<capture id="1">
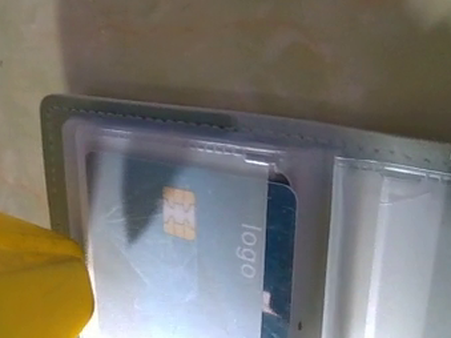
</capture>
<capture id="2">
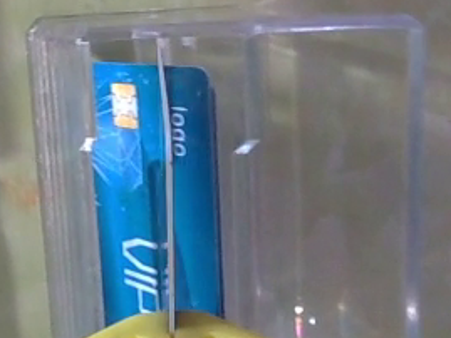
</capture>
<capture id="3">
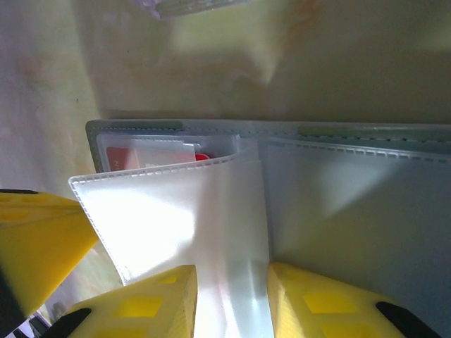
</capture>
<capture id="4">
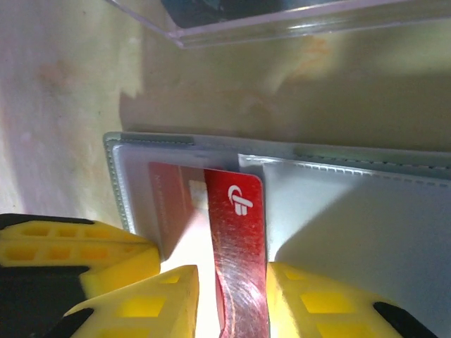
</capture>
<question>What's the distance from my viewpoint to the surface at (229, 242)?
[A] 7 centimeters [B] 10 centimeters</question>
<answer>B</answer>
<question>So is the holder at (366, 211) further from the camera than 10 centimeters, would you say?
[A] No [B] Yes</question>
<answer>A</answer>
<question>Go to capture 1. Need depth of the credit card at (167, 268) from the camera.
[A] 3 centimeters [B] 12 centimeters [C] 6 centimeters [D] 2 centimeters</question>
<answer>B</answer>
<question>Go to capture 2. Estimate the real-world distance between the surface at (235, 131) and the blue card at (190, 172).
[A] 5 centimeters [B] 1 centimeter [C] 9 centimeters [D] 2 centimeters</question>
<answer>A</answer>
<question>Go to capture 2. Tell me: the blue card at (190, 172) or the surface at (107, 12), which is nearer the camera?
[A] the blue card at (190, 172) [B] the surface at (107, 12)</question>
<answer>A</answer>
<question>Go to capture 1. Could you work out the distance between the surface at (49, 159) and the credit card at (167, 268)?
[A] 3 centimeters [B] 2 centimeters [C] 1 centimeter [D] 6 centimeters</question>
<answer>D</answer>
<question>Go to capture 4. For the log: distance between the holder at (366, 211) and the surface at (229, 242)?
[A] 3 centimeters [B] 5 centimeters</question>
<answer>B</answer>
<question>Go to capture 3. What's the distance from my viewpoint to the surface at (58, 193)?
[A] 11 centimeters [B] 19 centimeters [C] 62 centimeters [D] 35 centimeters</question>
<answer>B</answer>
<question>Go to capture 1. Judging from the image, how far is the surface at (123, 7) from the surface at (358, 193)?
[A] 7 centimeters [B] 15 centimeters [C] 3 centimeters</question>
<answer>A</answer>
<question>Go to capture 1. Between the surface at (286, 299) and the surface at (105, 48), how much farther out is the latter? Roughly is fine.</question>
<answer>3 centimeters.</answer>
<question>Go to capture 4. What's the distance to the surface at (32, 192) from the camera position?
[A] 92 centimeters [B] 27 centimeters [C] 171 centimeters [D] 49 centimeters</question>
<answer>B</answer>
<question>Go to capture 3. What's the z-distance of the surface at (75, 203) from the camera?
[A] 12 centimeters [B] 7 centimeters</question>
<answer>A</answer>
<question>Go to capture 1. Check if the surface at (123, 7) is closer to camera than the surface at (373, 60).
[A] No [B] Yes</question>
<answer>A</answer>
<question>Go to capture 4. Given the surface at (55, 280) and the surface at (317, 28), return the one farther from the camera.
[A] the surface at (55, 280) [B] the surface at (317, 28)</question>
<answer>A</answer>
